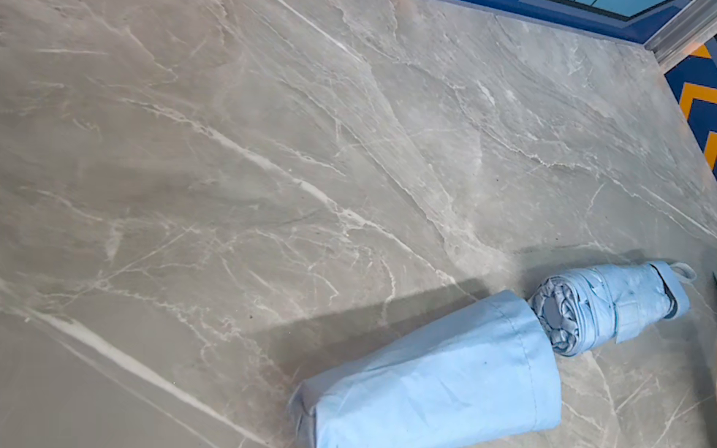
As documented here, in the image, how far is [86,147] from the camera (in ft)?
0.943

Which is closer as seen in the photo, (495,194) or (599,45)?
(495,194)

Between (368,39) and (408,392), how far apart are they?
0.267 metres

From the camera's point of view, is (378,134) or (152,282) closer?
(152,282)

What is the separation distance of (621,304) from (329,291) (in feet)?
0.701

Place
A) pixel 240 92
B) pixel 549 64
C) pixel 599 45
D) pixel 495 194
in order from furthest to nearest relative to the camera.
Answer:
pixel 599 45 > pixel 549 64 > pixel 495 194 > pixel 240 92

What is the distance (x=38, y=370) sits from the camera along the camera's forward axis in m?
0.243

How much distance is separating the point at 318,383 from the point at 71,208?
0.141m

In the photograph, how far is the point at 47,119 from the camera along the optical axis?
286 millimetres

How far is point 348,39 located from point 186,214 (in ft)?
0.606

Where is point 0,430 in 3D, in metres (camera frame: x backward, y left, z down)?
(-0.232, 0.133, 0.075)

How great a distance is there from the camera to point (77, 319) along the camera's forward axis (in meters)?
0.256

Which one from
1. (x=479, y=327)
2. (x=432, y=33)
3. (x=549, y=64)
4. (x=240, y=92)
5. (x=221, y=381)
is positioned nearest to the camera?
(x=221, y=381)

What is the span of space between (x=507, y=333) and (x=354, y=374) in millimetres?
103

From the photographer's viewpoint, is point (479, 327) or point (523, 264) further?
point (523, 264)

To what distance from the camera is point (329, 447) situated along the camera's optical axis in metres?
0.223

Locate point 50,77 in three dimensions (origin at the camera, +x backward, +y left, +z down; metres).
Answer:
(-0.295, 0.150, -0.071)

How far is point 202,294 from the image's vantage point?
0.278 m

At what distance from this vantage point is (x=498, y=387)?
27.0cm

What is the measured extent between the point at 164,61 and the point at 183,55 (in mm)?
12

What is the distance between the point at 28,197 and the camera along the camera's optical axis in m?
0.269

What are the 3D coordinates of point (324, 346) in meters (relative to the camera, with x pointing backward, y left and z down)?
(-0.289, 0.015, 0.064)

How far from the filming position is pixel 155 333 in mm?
263
